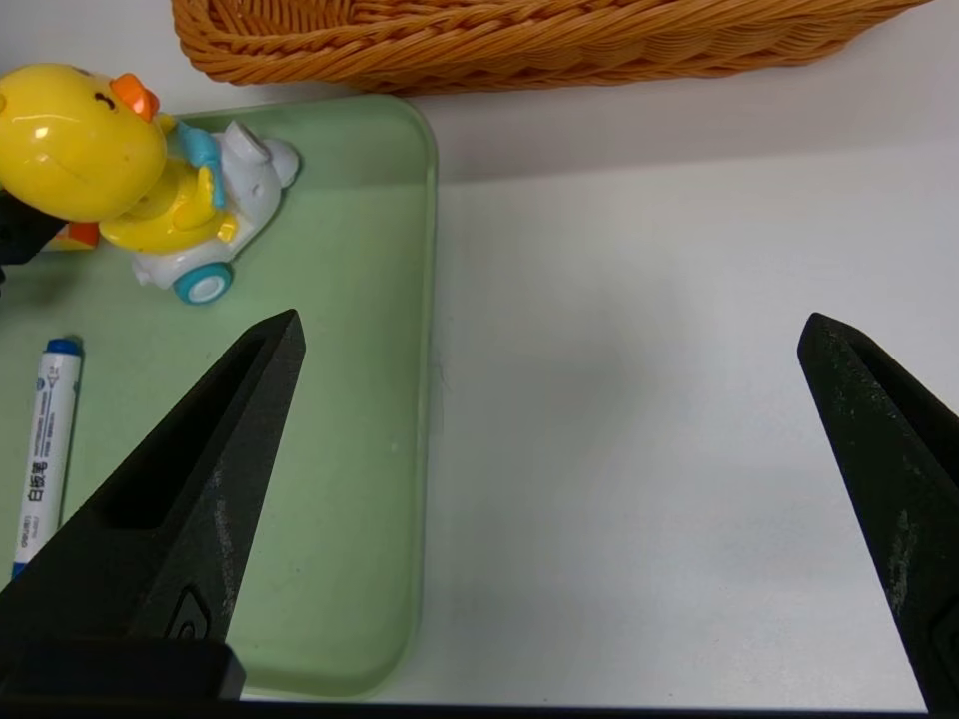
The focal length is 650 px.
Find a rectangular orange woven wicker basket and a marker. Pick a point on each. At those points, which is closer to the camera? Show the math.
Rectangular orange woven wicker basket: at (388, 46), depth ≈ 21.7 cm
Marker: at (63, 356), depth ≈ 31.1 cm
Comparison: 21.7 < 31.1
Closer: rectangular orange woven wicker basket
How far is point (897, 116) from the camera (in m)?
0.269
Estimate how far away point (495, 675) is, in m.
0.257
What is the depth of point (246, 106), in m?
0.316
